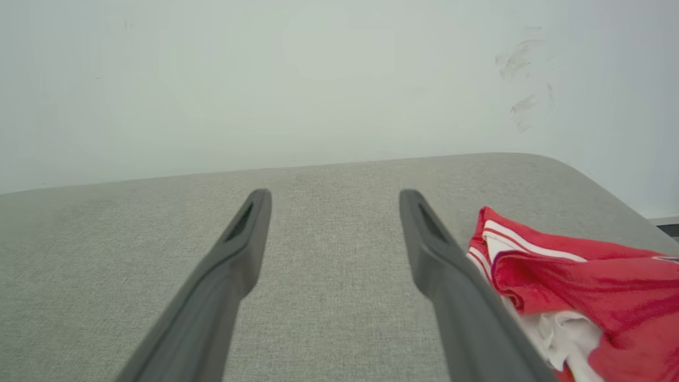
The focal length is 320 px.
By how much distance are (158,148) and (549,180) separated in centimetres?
74.8

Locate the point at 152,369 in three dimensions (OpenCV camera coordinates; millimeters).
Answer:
(-32, 31, 54)

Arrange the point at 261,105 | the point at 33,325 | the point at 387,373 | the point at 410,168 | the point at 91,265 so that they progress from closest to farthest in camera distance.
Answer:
the point at 387,373, the point at 33,325, the point at 91,265, the point at 410,168, the point at 261,105

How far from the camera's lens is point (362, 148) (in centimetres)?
70.3

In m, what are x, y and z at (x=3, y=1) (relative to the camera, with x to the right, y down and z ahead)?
(-0.672, -0.377, 0.565)

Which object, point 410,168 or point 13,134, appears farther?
point 13,134

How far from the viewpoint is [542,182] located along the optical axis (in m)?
0.423

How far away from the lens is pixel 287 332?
0.801 feet

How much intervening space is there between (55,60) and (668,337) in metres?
0.967

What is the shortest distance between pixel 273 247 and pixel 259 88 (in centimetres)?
42.3

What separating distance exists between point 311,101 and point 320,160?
13.2 cm

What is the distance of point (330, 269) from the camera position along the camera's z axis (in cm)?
29.7

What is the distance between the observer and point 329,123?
67.6cm

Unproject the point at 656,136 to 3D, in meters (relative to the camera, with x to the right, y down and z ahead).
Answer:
(0.693, -0.119, 0.686)

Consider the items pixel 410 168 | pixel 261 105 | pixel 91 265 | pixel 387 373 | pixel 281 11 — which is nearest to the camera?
pixel 387 373

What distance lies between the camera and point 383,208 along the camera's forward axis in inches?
14.86

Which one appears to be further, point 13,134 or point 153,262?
point 13,134

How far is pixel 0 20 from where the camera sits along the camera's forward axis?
582mm

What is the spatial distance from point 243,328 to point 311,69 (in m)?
0.512

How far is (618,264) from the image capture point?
0.220 metres

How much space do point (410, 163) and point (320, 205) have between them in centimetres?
17.9

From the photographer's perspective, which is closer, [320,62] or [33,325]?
[33,325]

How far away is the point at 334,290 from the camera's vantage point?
274 millimetres
